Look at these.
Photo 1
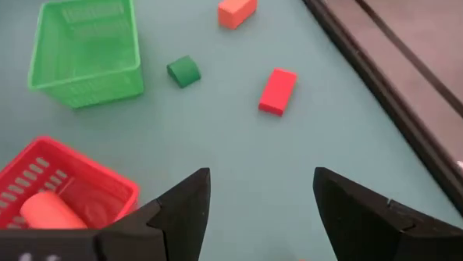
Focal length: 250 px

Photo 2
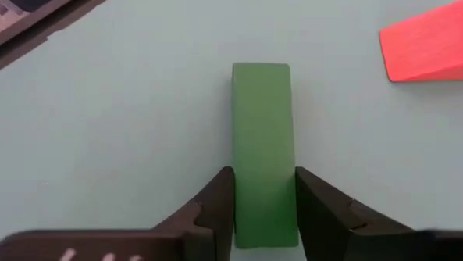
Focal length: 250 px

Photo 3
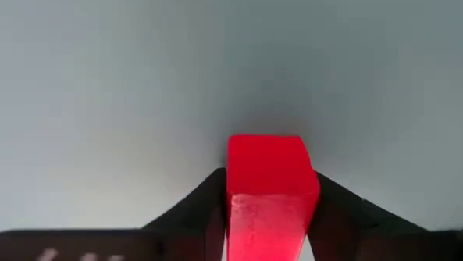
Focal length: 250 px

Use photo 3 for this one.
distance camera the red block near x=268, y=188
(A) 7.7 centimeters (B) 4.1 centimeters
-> A
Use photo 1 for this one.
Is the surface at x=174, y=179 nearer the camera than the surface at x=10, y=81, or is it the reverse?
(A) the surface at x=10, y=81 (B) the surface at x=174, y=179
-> B
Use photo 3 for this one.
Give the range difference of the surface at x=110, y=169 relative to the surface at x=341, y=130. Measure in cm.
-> 2.0 centimeters
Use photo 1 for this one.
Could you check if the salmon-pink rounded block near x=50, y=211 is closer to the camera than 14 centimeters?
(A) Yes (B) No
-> B
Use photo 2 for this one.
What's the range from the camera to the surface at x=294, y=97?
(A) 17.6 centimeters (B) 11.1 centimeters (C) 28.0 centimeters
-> B
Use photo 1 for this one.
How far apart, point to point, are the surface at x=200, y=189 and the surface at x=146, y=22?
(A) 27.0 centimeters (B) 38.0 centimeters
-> B
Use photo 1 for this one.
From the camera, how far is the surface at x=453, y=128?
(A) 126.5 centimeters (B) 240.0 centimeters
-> A
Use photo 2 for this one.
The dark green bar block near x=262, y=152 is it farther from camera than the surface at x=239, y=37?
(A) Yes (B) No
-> B
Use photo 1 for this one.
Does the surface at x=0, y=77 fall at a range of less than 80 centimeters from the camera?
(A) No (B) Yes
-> B
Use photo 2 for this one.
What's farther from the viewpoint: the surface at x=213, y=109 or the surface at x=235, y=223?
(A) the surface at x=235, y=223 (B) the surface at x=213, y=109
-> B
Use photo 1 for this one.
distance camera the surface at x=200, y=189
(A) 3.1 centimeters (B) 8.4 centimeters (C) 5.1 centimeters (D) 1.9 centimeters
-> B
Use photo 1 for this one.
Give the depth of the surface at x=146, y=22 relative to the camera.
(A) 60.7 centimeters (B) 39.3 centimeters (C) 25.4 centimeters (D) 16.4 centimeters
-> B
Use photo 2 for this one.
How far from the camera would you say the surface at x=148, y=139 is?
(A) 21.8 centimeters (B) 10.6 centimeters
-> B
